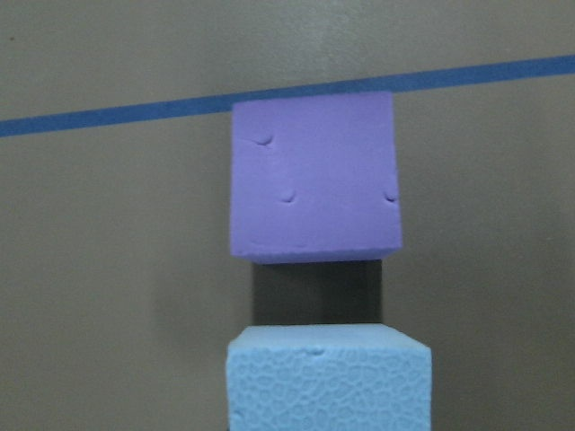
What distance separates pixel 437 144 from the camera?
0.675 ft

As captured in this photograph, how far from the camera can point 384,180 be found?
14.5 centimetres

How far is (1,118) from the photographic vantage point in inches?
9.13

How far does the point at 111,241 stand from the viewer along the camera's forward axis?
213mm

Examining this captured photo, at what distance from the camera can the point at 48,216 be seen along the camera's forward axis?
219mm

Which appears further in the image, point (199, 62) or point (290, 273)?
point (199, 62)

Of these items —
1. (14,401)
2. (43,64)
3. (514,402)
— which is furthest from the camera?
(43,64)

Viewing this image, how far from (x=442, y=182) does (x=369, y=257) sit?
5.6 cm

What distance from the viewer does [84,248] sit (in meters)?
0.214

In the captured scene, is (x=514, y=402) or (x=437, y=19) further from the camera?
(x=437, y=19)

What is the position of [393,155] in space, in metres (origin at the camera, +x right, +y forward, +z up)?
(0.037, 0.147, 0.021)

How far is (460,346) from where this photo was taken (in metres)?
0.188

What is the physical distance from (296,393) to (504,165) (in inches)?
5.85

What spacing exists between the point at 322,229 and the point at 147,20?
0.567 ft

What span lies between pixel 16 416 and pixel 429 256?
21.5 cm

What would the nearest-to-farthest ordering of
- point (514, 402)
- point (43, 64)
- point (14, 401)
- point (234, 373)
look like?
point (234, 373) < point (514, 402) < point (14, 401) < point (43, 64)

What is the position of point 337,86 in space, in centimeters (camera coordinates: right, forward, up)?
(2.6, 21.6, 6.6)

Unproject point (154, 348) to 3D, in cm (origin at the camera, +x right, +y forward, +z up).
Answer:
(-6.5, 20.1, -6.6)

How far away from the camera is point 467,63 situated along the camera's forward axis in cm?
21.1

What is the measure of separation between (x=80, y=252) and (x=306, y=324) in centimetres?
12.2

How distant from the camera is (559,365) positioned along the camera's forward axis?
0.183m

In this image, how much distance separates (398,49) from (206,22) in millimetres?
106
